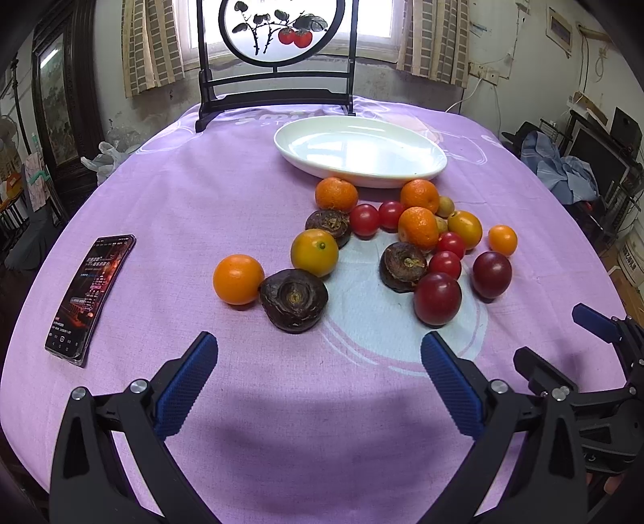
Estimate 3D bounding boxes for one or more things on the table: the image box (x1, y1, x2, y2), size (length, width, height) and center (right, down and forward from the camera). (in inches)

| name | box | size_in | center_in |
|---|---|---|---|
| dark dried mushroom | [260, 269, 328, 333] | [1.6, 1.6, 1.0] | [-0.7, 1.1, 6.7] |

